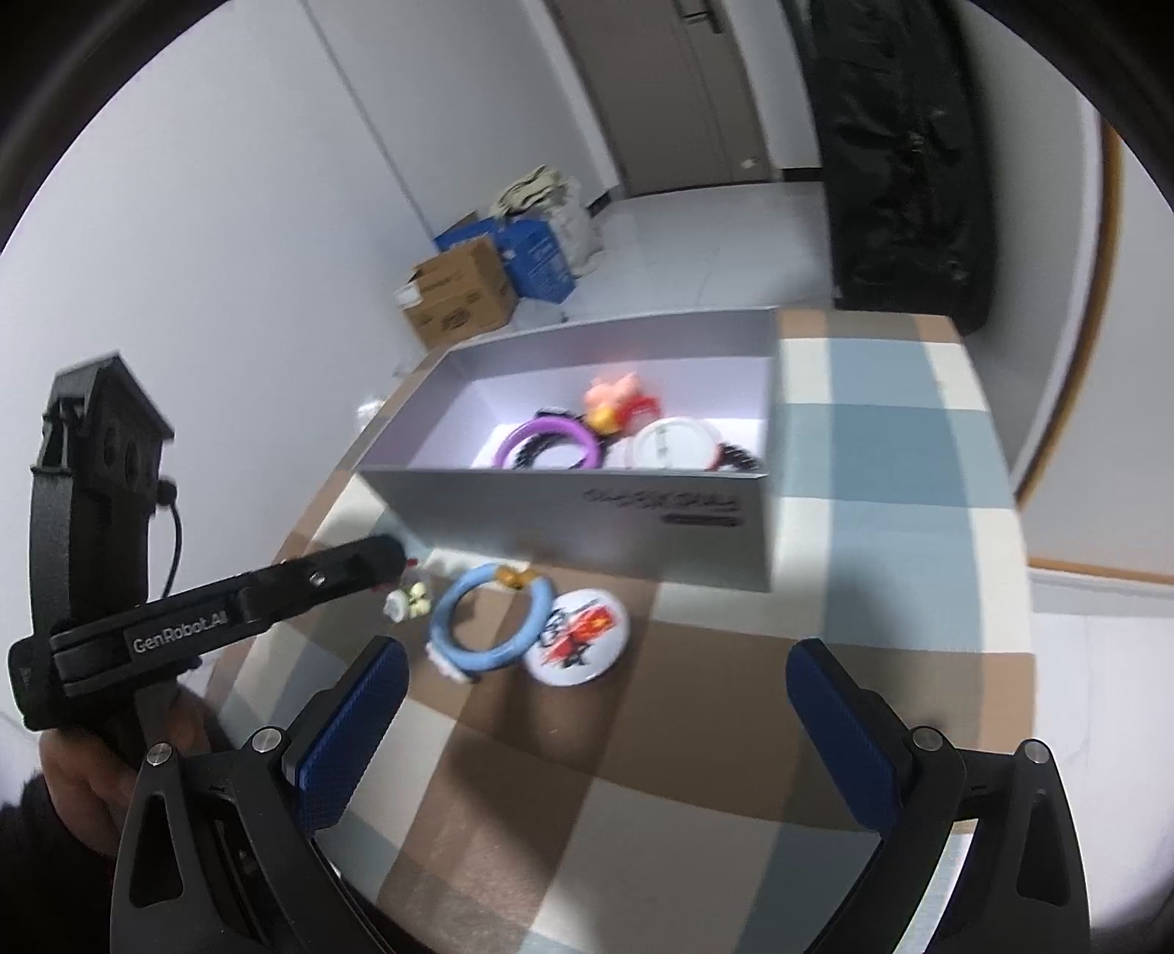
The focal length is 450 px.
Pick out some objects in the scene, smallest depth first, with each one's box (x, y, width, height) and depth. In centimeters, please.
- round white badge: [524, 589, 106, 98]; 16.4 cm
- light blue hair tie: [426, 564, 129, 118]; 16.5 cm
- black hair tie: [718, 443, 43, 29]; 18.9 cm
- round white badge: [629, 417, 92, 54]; 19.9 cm
- pink toy figure: [584, 374, 56, 36]; 21.9 cm
- purple hair tie: [492, 416, 110, 53]; 22.2 cm
- gray box: [359, 309, 422, 282]; 23.5 cm
- black hair tie: [512, 409, 101, 60]; 24.5 cm
- brown cardboard box: [397, 237, 121, 113]; 101.8 cm
- white plastic bag: [490, 167, 113, 110]; 117.9 cm
- blue box: [436, 218, 140, 85]; 118.6 cm

